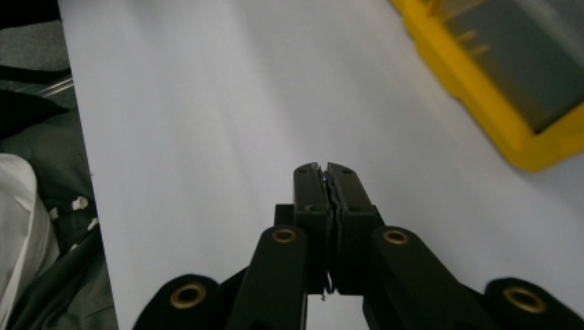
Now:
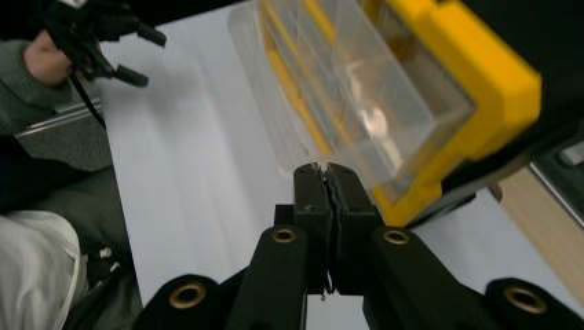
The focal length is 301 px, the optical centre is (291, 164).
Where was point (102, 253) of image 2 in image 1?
[75, 205]
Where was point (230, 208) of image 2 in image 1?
[247, 120]
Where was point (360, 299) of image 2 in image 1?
[508, 273]
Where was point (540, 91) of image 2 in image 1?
out of view
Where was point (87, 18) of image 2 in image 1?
out of view
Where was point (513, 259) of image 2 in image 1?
out of view
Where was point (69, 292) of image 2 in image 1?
[20, 258]
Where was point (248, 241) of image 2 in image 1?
[279, 172]
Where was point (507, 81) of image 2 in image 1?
out of view
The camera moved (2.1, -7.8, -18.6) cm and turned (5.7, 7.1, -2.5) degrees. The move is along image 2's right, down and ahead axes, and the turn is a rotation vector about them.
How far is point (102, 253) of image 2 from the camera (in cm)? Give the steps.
In image 1: (75, 205)
Lens distortion: small
Without the rotation = (75, 205) rotated by (-5.7, -7.1, 2.5) degrees = (5, 231)
Disparity in x = 5 − 102 = -97 px
Pixels from centre = 5 − 291 = -286 px
Depth = (focal length × move right − pixels from centre × move ahead) ÷ disparity = (301 × 2.1 − (-286) × (-18.6)) ÷ (-97) = (632.1 − 5319.6) ÷ (-97) = -4687.5 ÷ (-97) = 48.3 cm
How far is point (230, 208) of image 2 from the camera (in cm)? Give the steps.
In image 1: (247, 120)
Lens distortion: small
Without the rotation = (247, 120) rotated by (-5.7, -7.1, 2.5) degrees = (210, 147)
Disparity in y = 147 − 208 = -61 px
Pixels from centre = 147 − 164 = -17 px
Depth = (focal length × move down − pixels from centre × move ahead) ÷ disparity = (301 × (-7.8) − (-17) × (-18.6)) ÷ (-61) = (-2347.8 − 316.2) ÷ (-61) = -2664 ÷ (-61) = 43.7 cm
